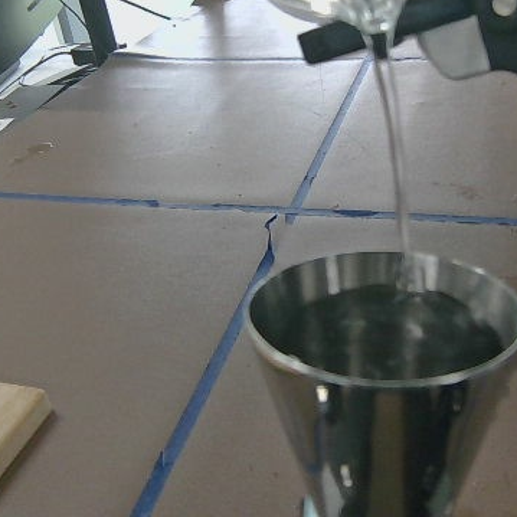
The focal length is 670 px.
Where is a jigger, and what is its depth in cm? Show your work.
Location: (385, 448)
Edge pixels: (268, 384), (504, 384)
Size in pixels = 504 − 268 = 236 px
Real size ≈ 3.7 cm
Depth = focal length × real size / size in pixels = 670 × 3.7 / 236 = 10.5 cm
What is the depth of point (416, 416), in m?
0.10
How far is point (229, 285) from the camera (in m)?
0.50
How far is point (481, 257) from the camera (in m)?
0.51
